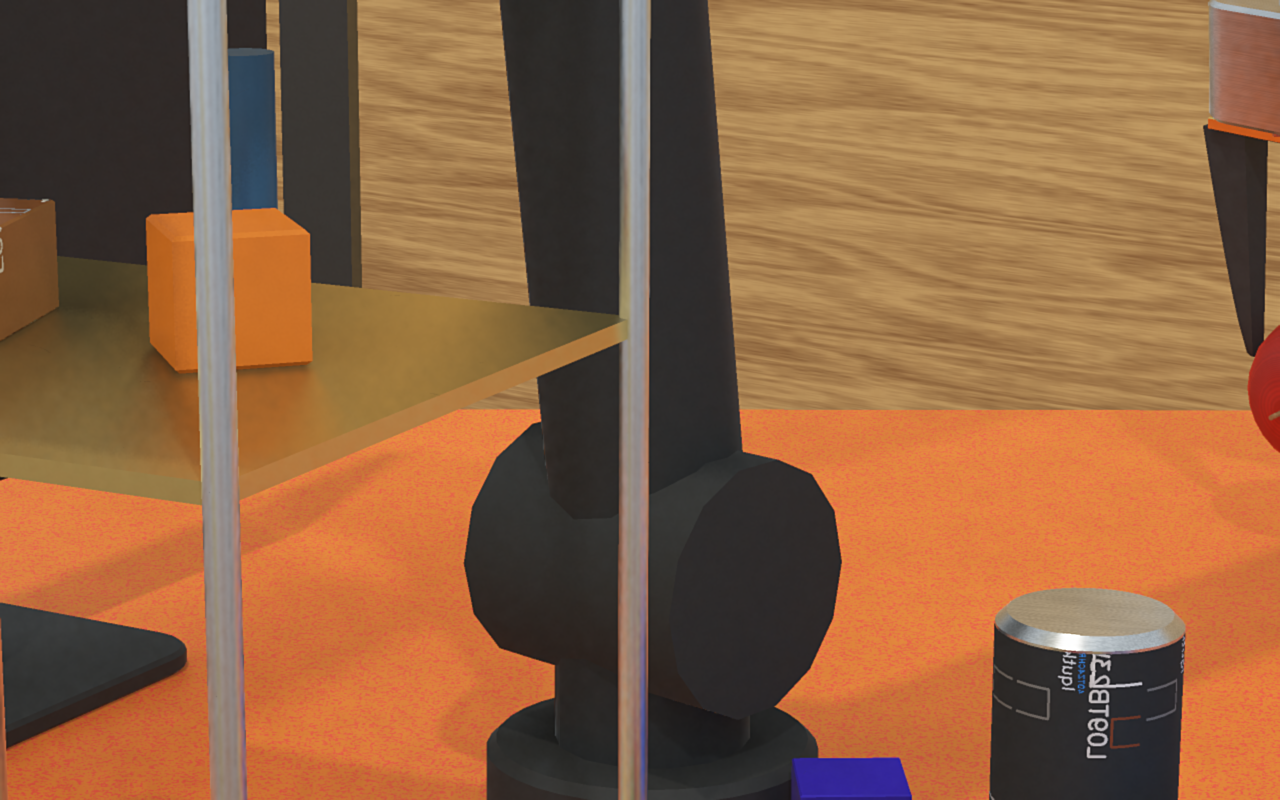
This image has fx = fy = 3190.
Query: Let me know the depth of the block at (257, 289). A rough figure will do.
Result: 93 centimetres.
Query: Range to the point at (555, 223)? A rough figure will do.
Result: 116 centimetres.
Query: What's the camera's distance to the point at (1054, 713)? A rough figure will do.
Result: 109 centimetres.
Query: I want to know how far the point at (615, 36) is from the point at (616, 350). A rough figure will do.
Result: 12 centimetres.
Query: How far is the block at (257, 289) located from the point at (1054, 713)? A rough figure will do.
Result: 33 centimetres.
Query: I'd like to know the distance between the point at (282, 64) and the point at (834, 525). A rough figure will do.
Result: 173 centimetres.
